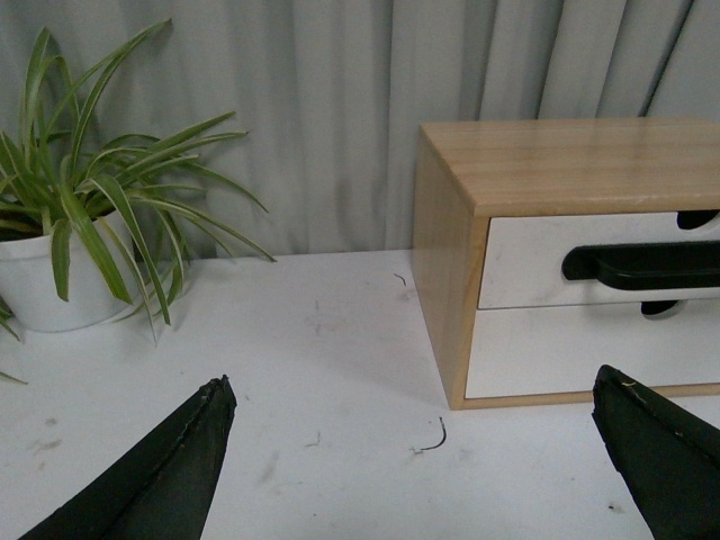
how far left-right is the handle relative to the hand
(Unit: millimetres)
Probably 221 mm to the right.
would 80 mm of forward travel leave the gripper short of the handle
(Y/N)
Y
